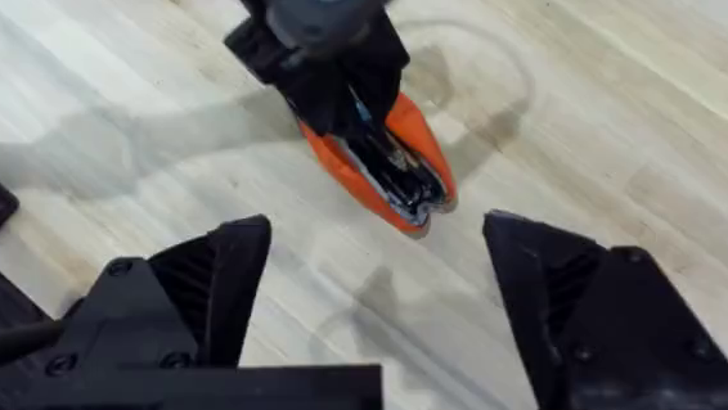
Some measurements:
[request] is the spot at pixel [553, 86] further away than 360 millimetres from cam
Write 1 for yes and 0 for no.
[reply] 1
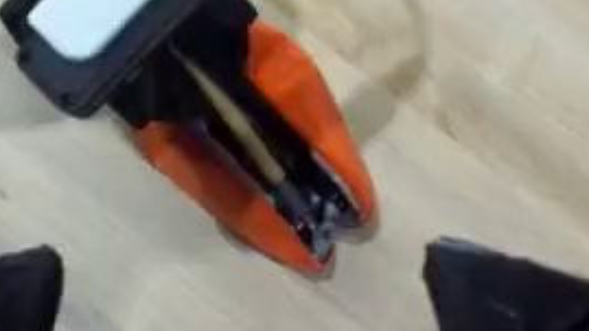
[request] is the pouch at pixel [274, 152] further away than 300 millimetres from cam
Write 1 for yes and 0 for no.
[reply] 1
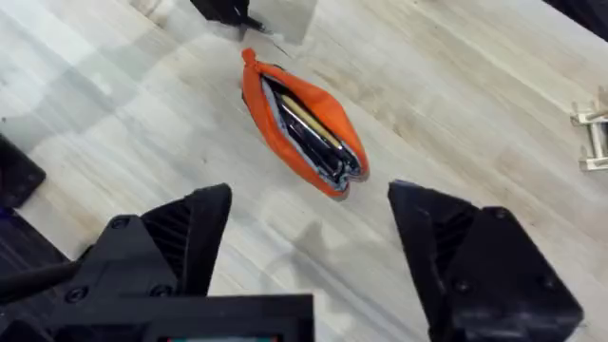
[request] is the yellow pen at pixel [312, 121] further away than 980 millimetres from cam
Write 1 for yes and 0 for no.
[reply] 0
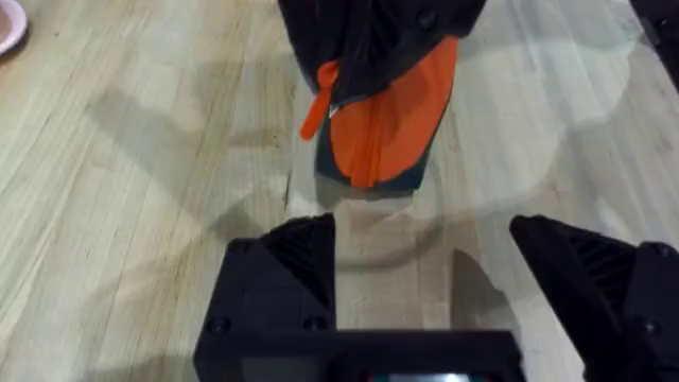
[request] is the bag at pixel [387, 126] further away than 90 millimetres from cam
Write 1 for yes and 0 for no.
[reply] 1
